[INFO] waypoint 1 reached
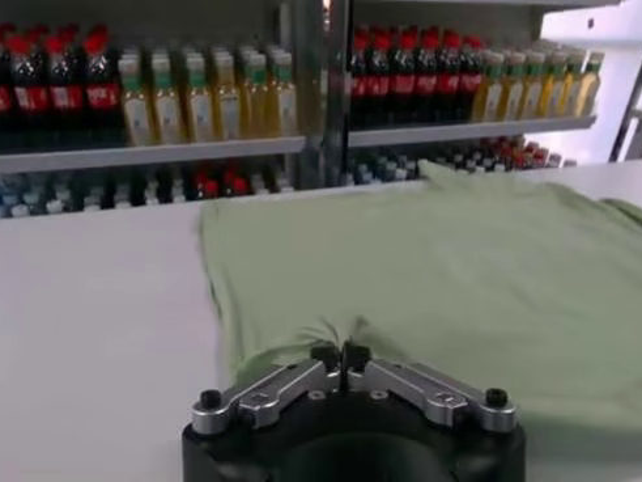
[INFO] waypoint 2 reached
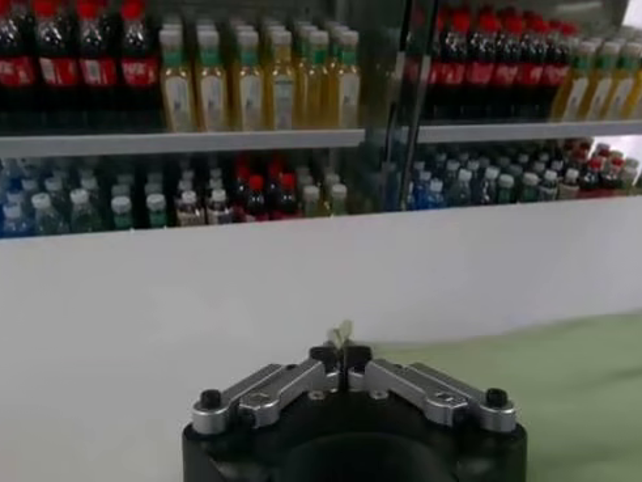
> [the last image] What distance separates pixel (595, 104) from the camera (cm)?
113.9 cm
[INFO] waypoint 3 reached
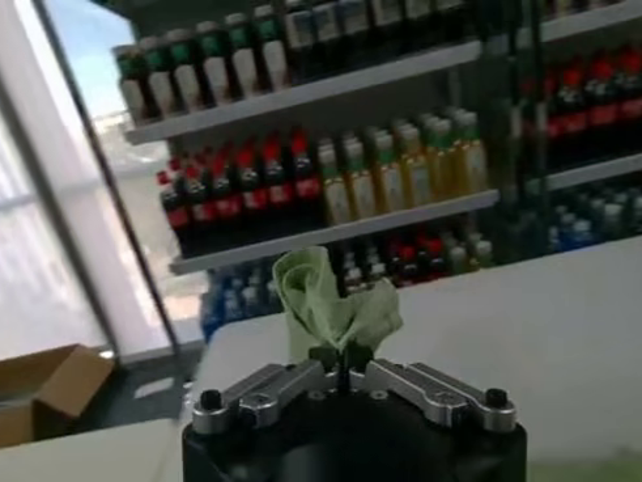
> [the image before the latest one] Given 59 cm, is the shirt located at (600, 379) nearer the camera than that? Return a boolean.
true
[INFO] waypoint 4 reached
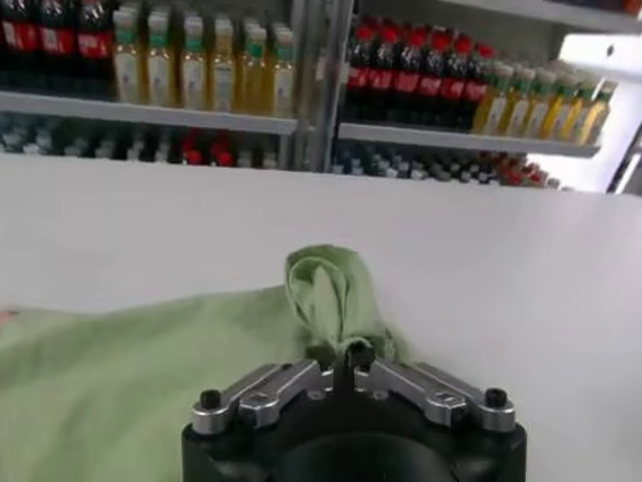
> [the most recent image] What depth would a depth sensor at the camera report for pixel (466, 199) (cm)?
62.6 cm
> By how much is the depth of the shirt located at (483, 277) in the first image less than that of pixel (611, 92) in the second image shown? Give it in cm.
69.5 cm
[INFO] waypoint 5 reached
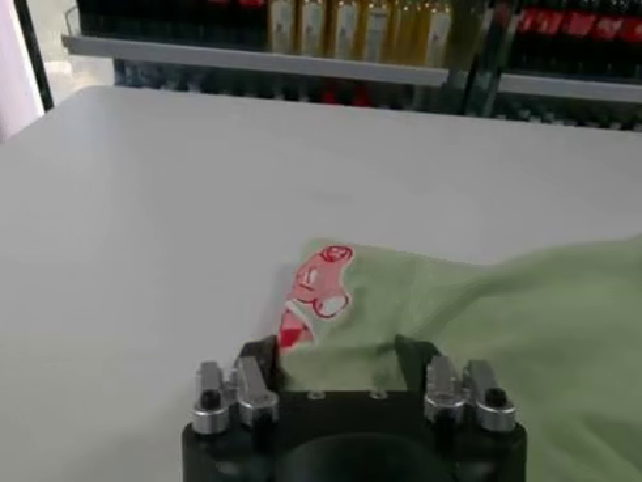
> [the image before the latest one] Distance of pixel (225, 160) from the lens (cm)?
111.7 cm
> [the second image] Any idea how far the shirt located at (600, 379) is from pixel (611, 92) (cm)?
113.3 cm
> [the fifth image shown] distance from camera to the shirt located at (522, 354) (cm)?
24.2 cm
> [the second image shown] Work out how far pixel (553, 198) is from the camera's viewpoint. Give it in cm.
121.4 cm
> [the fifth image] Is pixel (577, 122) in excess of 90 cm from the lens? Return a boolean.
true
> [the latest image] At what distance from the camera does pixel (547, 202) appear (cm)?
40.2 cm
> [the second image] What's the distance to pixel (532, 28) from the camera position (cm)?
102.9 cm
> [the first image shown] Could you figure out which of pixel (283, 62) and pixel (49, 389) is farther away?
pixel (283, 62)
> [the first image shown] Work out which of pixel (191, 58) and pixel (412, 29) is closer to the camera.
pixel (191, 58)
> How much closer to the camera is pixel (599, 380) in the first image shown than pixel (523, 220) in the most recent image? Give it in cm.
5.1 cm
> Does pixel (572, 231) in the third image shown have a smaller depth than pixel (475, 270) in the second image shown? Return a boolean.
false
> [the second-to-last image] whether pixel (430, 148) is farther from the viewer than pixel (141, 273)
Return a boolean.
true
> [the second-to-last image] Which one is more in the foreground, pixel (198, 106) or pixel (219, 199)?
pixel (219, 199)
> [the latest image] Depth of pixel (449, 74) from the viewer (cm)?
102.3 cm
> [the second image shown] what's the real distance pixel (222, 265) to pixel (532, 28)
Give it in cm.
101.7 cm
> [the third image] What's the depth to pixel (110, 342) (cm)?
193.9 cm
